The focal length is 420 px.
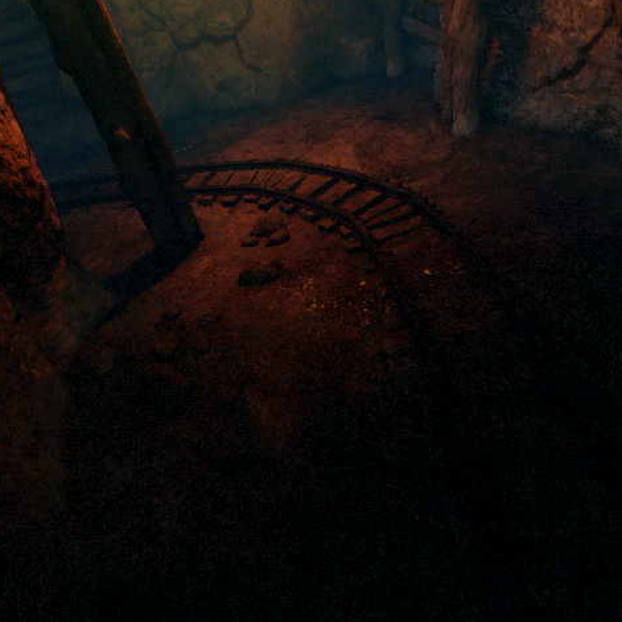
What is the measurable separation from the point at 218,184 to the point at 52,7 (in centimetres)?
291

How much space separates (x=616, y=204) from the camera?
160 inches

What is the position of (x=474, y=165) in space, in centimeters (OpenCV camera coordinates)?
(202, -181, 518)

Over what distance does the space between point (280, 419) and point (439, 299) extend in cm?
158

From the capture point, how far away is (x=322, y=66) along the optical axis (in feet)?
27.1

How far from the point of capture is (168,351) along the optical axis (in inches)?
135

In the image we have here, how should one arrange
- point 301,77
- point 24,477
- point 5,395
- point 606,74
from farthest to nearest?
point 301,77 → point 606,74 → point 5,395 → point 24,477

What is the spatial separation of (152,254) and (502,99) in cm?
507

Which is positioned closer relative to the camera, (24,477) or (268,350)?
(24,477)

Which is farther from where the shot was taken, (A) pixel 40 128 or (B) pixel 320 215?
(A) pixel 40 128

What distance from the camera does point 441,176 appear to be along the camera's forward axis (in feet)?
17.0

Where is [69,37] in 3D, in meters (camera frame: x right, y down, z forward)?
(-1.99, -2.25, 3.32)

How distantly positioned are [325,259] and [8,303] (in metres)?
2.67

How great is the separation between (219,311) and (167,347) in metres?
0.59

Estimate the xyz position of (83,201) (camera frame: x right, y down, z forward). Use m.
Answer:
(-3.46, -1.68, 6.29)

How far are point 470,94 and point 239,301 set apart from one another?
414 cm

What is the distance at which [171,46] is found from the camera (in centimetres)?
791

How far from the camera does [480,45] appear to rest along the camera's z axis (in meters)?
5.00

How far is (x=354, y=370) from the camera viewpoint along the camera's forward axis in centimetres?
322

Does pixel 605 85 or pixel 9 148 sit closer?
pixel 9 148

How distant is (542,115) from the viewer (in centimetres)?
527

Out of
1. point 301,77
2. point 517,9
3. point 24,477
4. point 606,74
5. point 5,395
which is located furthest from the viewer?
point 301,77

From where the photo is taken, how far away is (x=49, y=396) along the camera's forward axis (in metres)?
3.21
